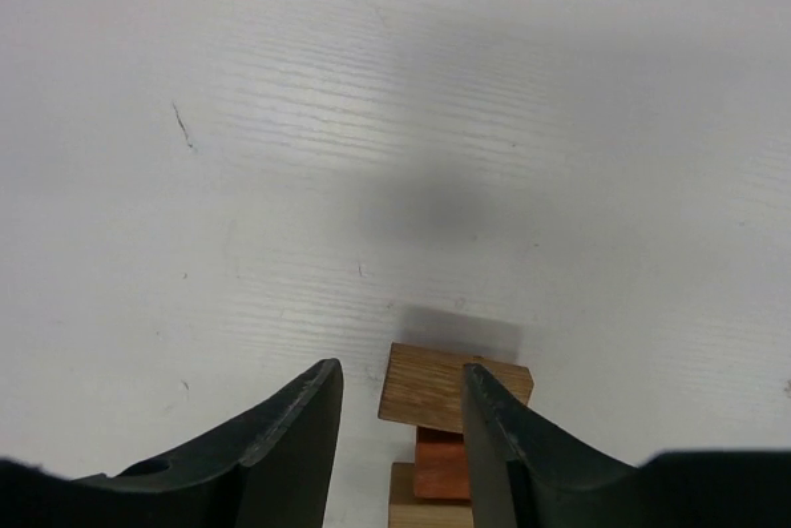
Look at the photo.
The left-right offset of the mid-brown top block near (420,396) with respect to the end effector is 0.6 cm to the right.
Relative to the fingertips, the closer of the small reddish-brown block near (442,478) and the wider tan block near (423,527) is the small reddish-brown block.
